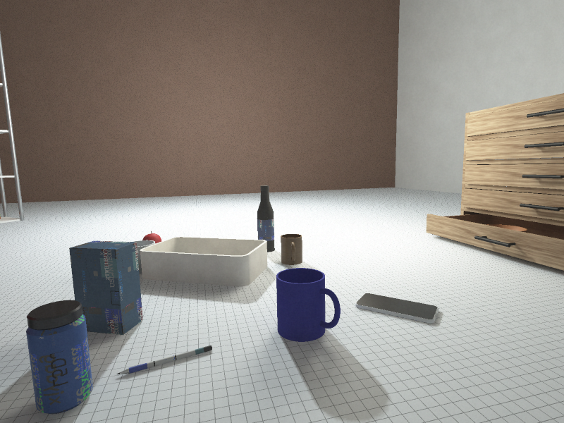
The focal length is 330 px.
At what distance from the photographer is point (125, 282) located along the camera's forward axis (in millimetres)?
601

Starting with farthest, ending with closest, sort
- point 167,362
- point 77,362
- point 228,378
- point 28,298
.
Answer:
point 28,298
point 167,362
point 228,378
point 77,362

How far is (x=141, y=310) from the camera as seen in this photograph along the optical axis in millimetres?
646

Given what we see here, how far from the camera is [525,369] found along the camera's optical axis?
1.547ft

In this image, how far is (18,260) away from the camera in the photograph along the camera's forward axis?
1.11 metres

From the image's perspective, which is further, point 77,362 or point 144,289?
point 144,289

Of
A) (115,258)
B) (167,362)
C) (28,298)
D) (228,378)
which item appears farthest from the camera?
(28,298)

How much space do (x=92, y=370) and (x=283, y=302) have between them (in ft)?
1.00

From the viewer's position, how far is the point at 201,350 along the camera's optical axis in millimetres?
529

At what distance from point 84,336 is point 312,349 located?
33.0 centimetres

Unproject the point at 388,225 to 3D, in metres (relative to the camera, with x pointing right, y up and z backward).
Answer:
(0.516, -0.070, -1.599)

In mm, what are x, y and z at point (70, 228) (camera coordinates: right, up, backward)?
(-1115, -87, -1732)

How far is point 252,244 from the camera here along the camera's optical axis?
1.00m

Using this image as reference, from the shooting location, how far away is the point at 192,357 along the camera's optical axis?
52.1 cm

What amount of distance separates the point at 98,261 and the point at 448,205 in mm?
2301

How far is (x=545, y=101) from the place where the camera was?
1.04m

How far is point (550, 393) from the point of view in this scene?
0.42 m

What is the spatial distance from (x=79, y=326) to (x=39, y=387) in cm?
7.9

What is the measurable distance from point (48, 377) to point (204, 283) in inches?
18.27

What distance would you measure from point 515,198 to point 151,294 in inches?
47.40

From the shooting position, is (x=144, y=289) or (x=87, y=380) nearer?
(x=87, y=380)

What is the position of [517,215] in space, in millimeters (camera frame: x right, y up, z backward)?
(826, -14, -1155)
